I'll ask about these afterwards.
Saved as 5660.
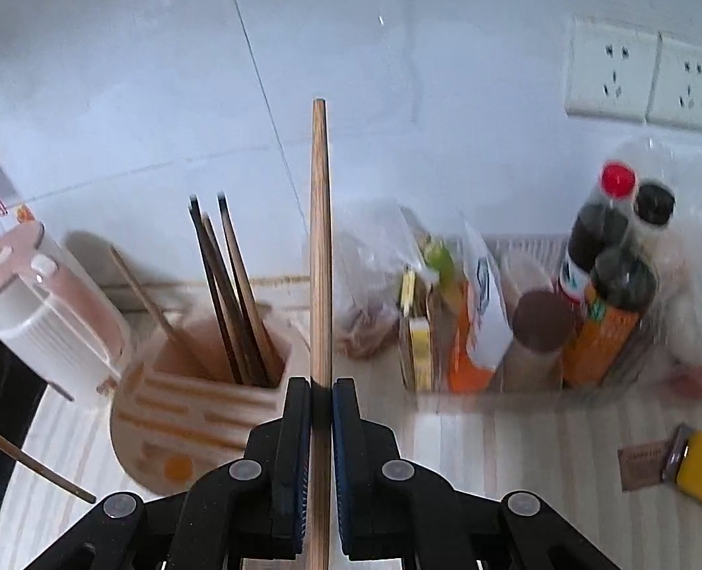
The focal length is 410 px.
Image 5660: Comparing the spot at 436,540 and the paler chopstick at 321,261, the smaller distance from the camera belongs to the spot at 436,540.
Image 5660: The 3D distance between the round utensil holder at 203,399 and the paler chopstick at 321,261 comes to 15.6cm.
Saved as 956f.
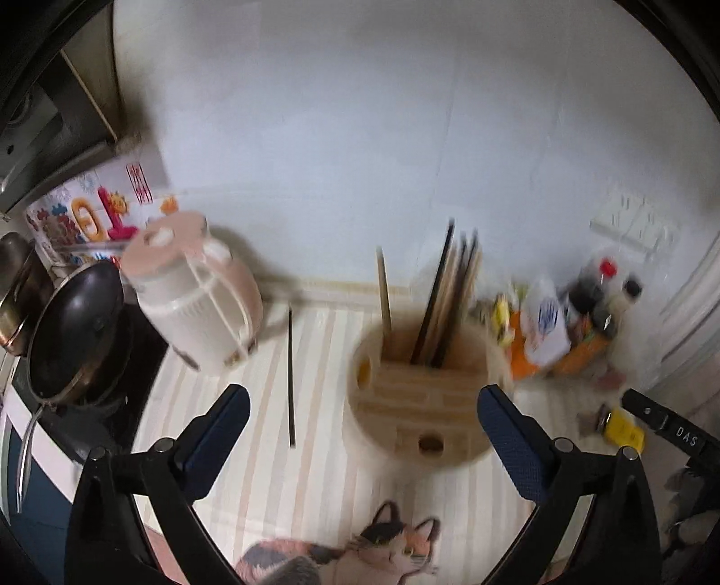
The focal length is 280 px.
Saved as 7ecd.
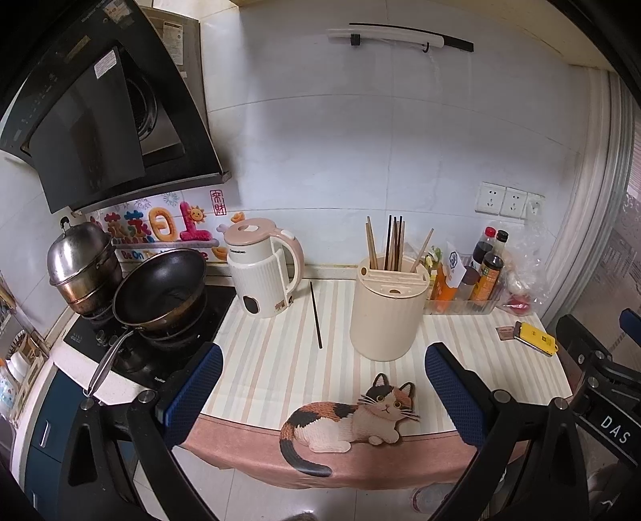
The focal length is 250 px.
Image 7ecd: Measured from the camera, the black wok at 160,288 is 64.3cm away.
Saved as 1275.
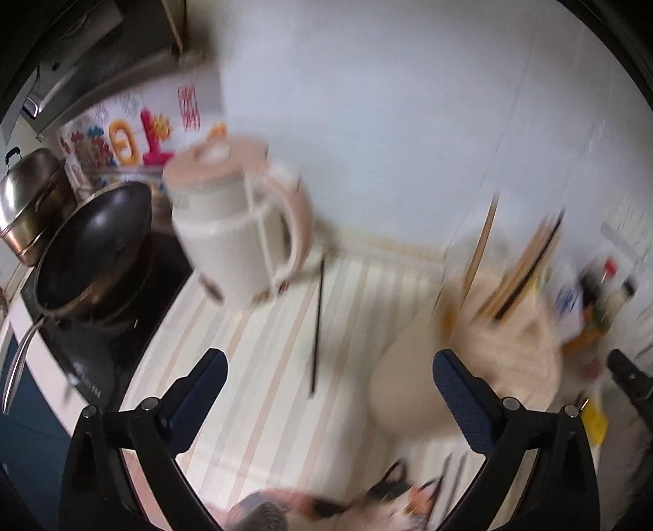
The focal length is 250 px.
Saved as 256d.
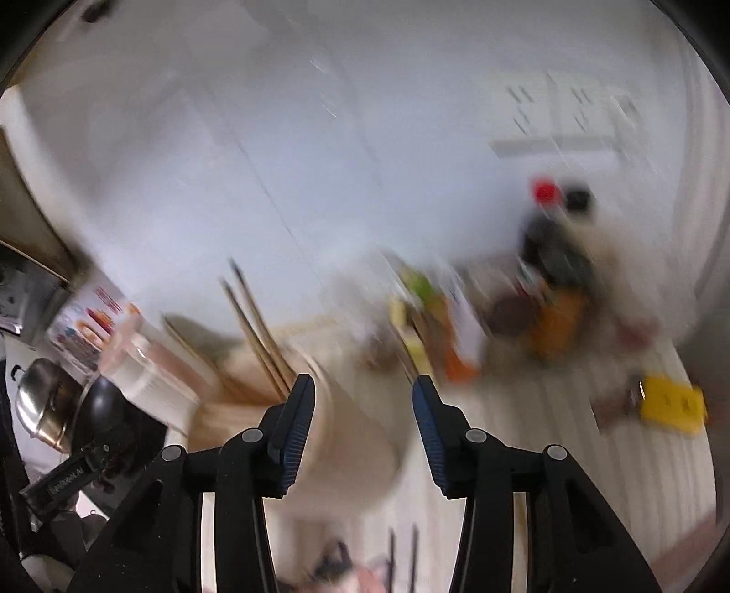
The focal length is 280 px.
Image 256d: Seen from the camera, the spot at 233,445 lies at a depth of 6.6cm.
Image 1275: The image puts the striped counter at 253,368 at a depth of 31.2cm.
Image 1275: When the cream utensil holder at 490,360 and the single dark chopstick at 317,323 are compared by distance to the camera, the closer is the cream utensil holder.
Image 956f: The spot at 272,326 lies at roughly 44.3cm from the camera.
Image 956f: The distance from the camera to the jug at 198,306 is 28.0cm.
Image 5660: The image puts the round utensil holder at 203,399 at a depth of 24.1cm.
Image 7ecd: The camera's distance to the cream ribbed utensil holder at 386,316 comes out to 45.7cm.
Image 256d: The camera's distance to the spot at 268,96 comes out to 21.2cm.
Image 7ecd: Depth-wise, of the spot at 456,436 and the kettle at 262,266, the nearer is the spot at 456,436.
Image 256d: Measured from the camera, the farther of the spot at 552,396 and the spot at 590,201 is the spot at 552,396.
